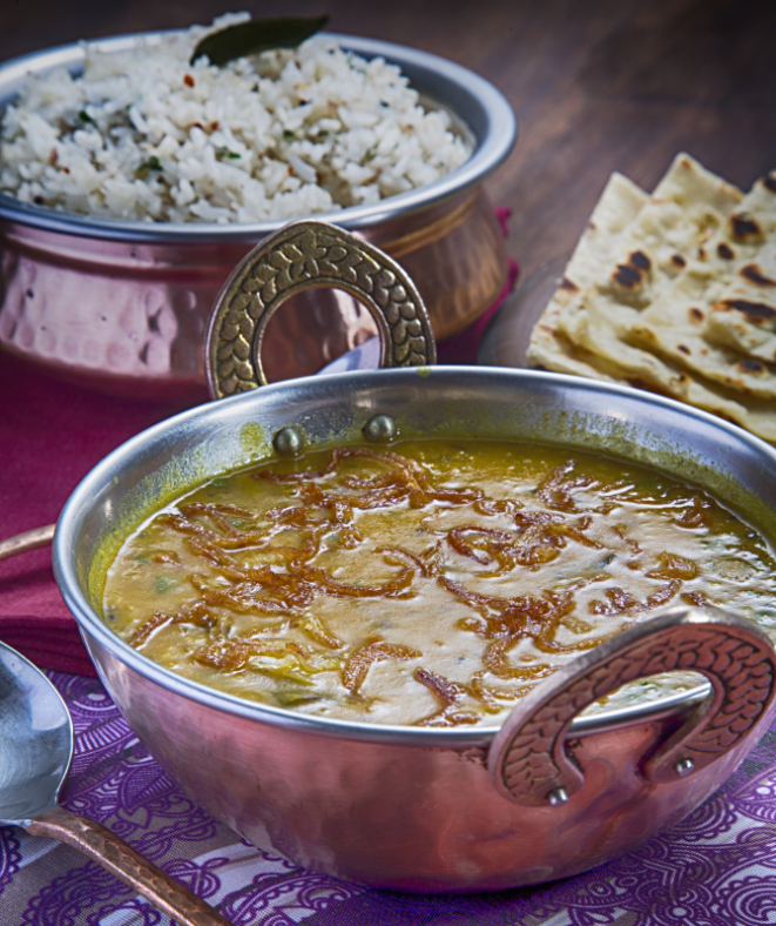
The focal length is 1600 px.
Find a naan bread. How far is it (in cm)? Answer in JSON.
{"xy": [582, 276], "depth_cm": 48.3}
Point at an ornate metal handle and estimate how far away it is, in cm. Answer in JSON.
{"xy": [302, 273], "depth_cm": 35.8}
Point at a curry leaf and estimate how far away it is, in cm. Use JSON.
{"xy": [257, 38], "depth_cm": 47.2}
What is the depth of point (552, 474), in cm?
36.2
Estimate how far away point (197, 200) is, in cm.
44.5
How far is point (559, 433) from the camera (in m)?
0.367
